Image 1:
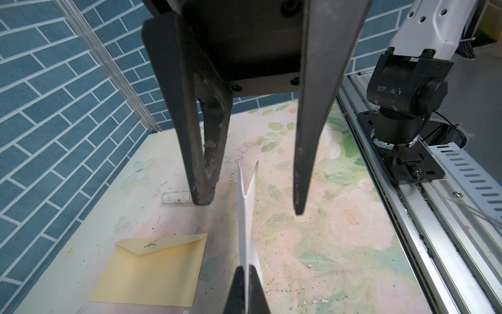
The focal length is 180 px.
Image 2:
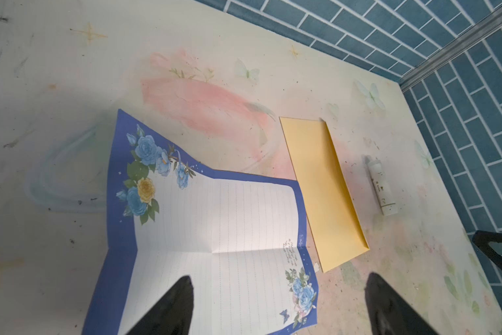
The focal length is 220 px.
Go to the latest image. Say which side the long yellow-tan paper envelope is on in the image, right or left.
right

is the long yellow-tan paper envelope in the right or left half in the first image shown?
left

